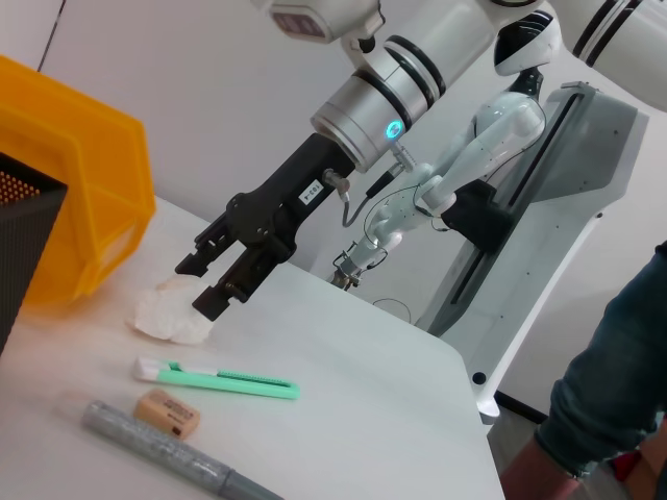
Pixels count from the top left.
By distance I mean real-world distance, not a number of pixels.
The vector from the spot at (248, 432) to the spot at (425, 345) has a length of 0.360 metres.
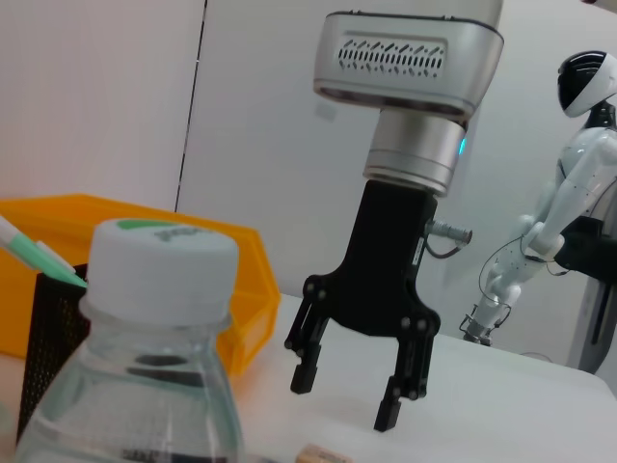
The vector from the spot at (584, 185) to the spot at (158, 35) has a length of 1.413 metres.
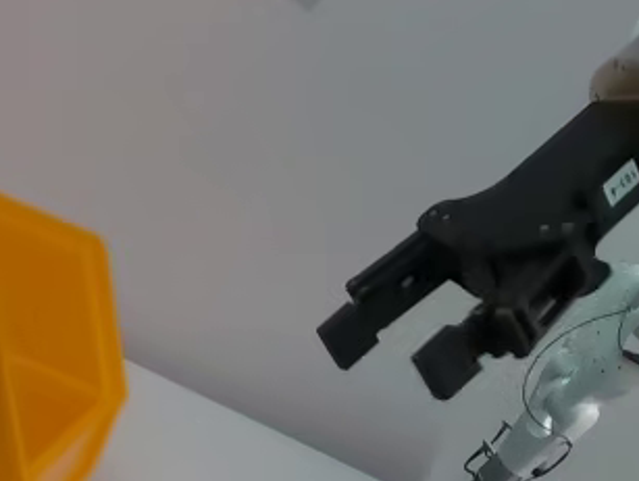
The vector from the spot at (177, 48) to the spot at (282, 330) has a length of 0.191 metres.
